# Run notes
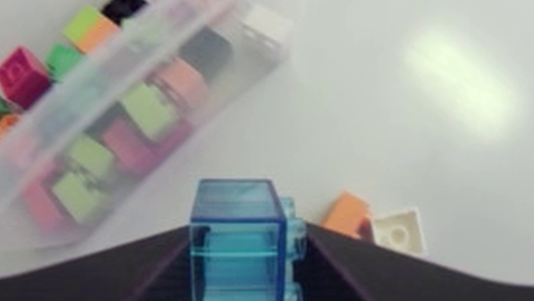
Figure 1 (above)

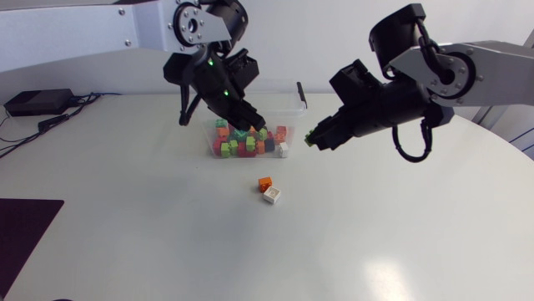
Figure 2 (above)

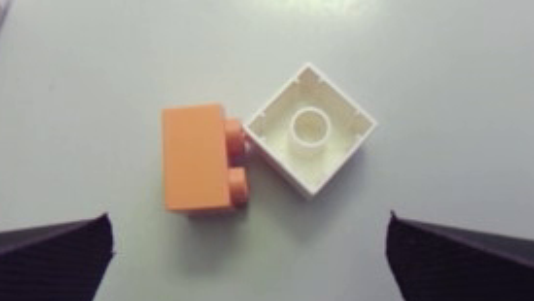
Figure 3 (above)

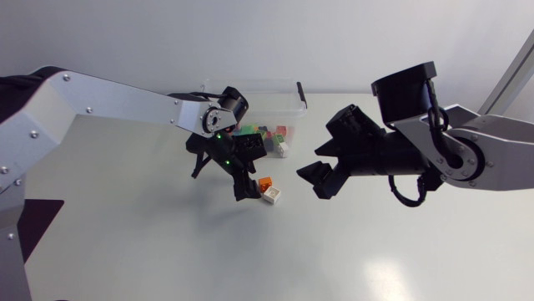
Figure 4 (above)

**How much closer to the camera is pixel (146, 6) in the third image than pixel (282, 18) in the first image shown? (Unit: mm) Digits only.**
86

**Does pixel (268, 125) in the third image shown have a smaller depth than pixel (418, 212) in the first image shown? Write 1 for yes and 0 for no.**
1

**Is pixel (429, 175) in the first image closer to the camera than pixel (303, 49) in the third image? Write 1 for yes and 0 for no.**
0

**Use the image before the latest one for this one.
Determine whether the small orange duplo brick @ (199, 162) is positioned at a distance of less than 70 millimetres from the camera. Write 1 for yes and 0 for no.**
0

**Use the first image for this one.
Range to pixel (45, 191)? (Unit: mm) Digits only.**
191

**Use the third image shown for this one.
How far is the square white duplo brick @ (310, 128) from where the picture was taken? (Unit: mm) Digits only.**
146

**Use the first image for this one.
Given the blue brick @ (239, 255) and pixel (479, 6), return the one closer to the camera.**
blue brick @ (239, 255)

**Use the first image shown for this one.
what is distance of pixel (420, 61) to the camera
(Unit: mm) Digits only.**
318

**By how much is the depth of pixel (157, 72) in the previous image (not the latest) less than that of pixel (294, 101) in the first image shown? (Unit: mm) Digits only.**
148

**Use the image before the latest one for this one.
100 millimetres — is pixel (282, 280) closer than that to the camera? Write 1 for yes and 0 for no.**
0

